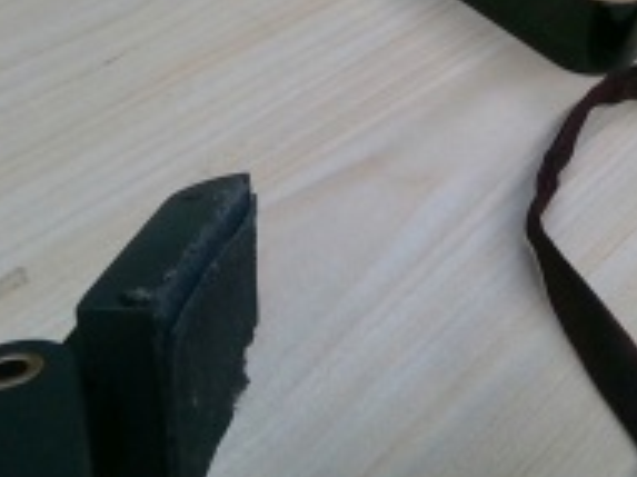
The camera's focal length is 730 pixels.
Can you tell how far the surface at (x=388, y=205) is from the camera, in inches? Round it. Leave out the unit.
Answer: 8
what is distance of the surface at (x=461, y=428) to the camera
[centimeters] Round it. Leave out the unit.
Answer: 17
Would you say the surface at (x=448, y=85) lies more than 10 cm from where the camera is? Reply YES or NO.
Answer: YES.
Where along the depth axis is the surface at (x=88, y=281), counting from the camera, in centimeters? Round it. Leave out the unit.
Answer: 20
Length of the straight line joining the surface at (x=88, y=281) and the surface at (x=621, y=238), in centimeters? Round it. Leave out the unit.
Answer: 14
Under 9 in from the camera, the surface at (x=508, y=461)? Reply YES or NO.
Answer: YES.
